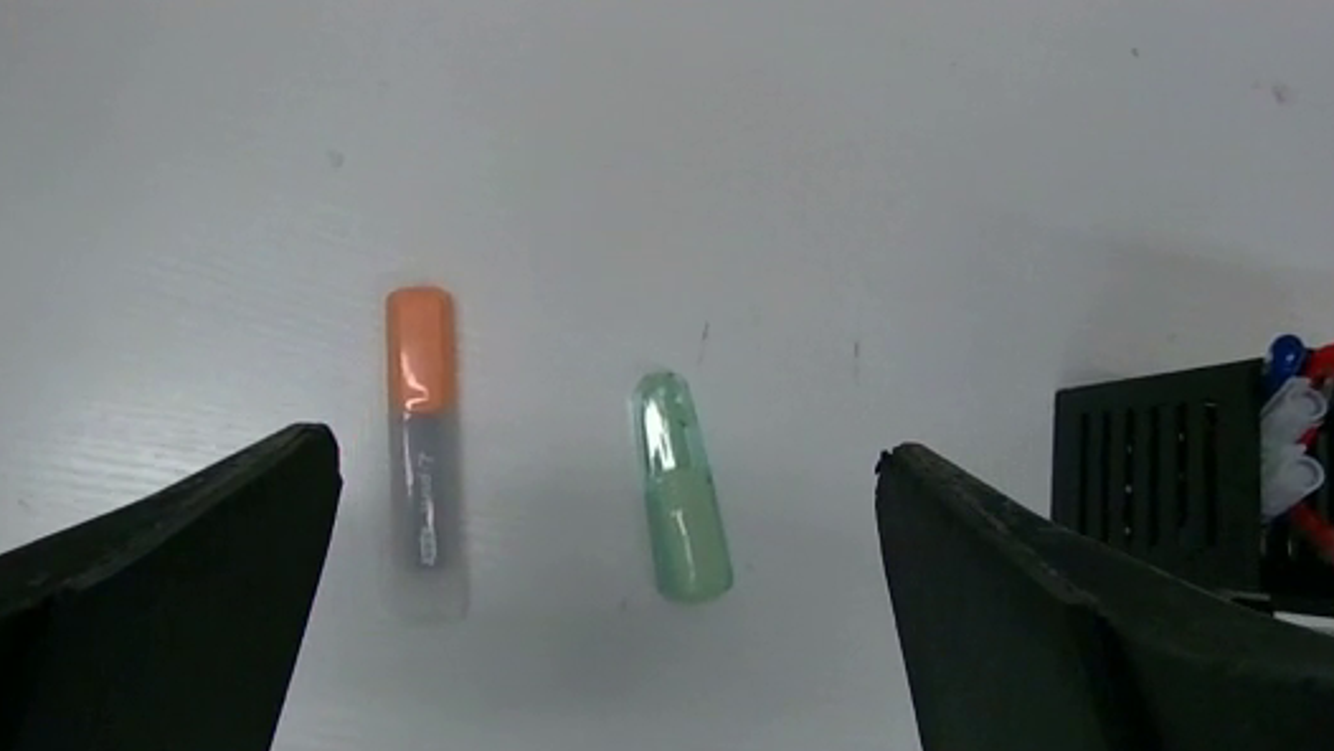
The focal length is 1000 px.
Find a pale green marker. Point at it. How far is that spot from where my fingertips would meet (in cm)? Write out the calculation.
Where the fingertips would meet: pixel (601, 452), depth: about 14.9 cm
Pale green marker: pixel (678, 485), depth: about 36.7 cm
Ahead = object depth - fingertip depth = 36.7 - 14.9 = 21.8 cm
Right of the fingertips: about 2.0 cm
Down from the fingertips: about 3.6 cm
Total distance = sqrt(ahead^2 + right^2 + down^2) = sqrt(21.8^2 + 2.0^2 + 3.6^2) = 22.2 cm
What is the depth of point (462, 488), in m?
0.36
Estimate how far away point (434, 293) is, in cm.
35.8
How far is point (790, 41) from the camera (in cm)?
41.9
